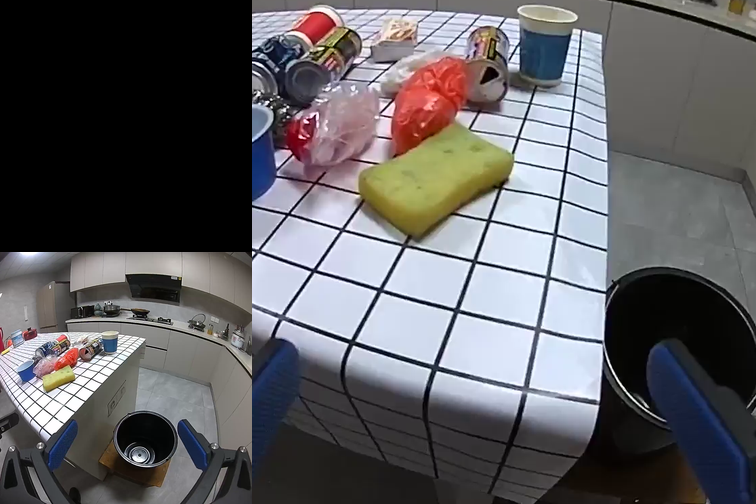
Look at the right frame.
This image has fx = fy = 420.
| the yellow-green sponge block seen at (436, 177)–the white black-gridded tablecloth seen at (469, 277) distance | 78 mm |
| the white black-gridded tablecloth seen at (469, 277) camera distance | 248 mm |
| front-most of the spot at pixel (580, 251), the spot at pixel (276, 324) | the spot at pixel (276, 324) |
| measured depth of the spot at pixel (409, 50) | 473 mm |
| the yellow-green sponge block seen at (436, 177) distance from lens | 279 mm |
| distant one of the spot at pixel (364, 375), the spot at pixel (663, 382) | the spot at pixel (364, 375) |
